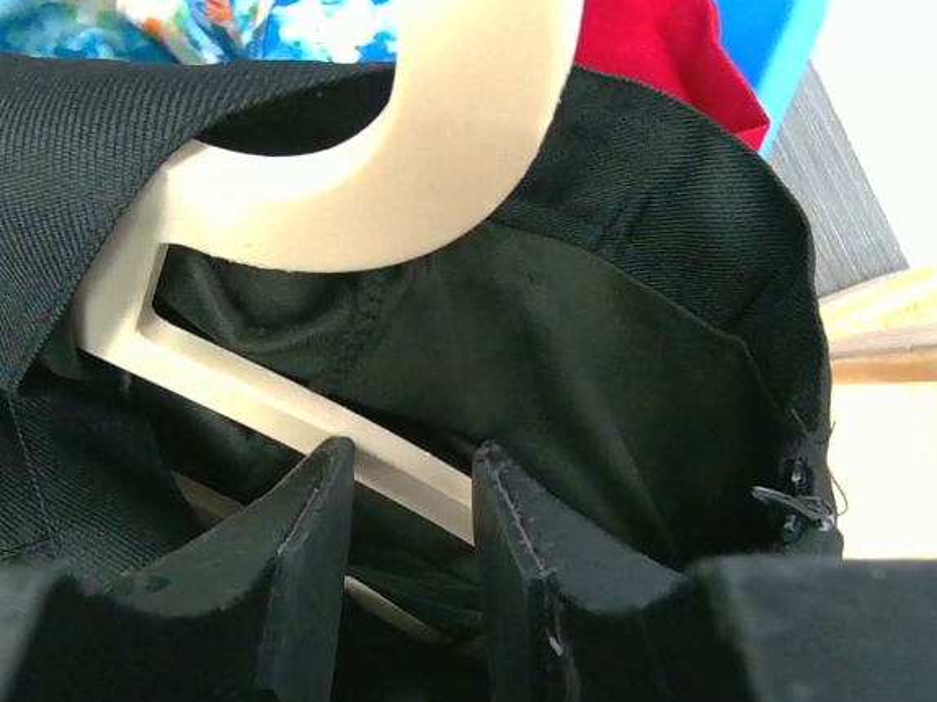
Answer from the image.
Which side of the red garment at x=648, y=31 do I nudge, right or left, so it ends up farther from the middle of the image? Left.
In the picture, is moving to the red garment at x=648, y=31 from the centre a move away from or towards the right edge? Towards.
